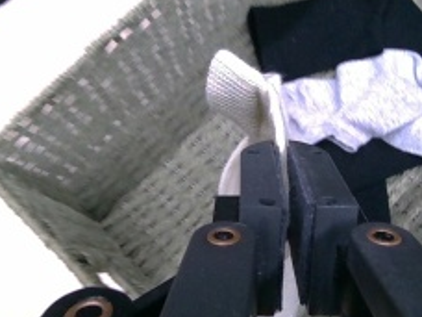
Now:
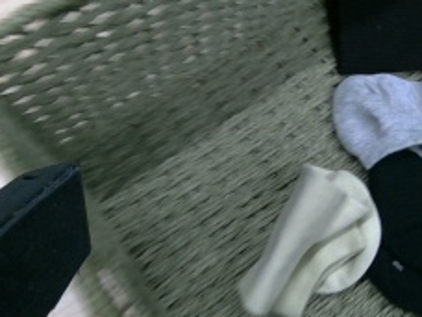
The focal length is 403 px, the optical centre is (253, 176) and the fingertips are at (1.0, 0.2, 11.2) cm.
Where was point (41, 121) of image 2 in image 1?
[45, 175]
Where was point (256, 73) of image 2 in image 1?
[201, 97]
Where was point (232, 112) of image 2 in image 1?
[187, 133]
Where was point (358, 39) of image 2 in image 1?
[276, 55]
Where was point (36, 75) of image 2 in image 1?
[34, 149]
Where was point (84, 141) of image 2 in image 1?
[80, 179]
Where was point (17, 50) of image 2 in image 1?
[18, 138]
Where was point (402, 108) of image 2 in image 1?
[316, 106]
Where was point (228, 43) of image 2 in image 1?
[173, 81]
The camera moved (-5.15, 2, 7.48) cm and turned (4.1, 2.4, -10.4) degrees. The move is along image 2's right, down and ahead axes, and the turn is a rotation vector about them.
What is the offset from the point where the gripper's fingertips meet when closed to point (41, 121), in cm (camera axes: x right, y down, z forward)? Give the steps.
Match in image 1: (45, 175)
Lens distortion: small
Without the rotation = (45, 175) rotated by (-4.1, -2.4, 10.4) degrees = (25, 164)
Disparity in y = 164 - 121 = 43 px
Pixels from centre = 164 - 176 = -12 px
Depth = (focal length * move down - pixels from centre * move ahead) / disparity = (403 * 2 - (-12) * 7.48) / 43 = (806 - (-89.76)) / 43 = 895.76 / 43 = 20.8 cm
Right of the camera = (x - centre x) * depth / focal length = (41 - 253) * 20.8 / 403 = -10.9 cm
Down from the camera = (y - centre y) * depth / focal length = (121 - 176) * 20.8 / 403 = -2.8 cm
From the fingertips = (right, down, depth) - fingertips = (-10.9, -2.8, 20.8) - (1.0, 0.2, 11.2) = (-11.9, -3.0, 9.6) cm
Between the fingers? no
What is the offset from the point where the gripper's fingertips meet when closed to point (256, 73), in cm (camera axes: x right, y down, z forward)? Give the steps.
Match in image 1: (201, 97)
Lens distortion: small
Without the rotation = (201, 97) rotated by (-4.1, -2.4, 10.4) degrees = (197, 117)
Disparity in x = 197 - 256 = -59 px
Pixels from centre = 197 - 253 = -56 px
Depth = (focal length * move right - pixels from centre * move ahead) / disparity = (403 * (-5.15) - (-56) * 7.48) / (-59) = (-2075.45 - (-418.88)) / (-59) = -1656.57 / (-59) = 28.1 cm
Right of the camera = (x - centre x) * depth / focal length = (256 - 253) * 28.1 / 403 = 0.2 cm
Down from the camera = (y - centre y) * depth / focal length = (73 - 176) * 28.1 / 403 = -7.2 cm
From the fingertips = (right, down, depth) - fingertips = (0.2, -7.2, 28.1) - (1.0, 0.2, 11.2) = (-0.8, -7.4, 16.9) cm
Between the fingers? no
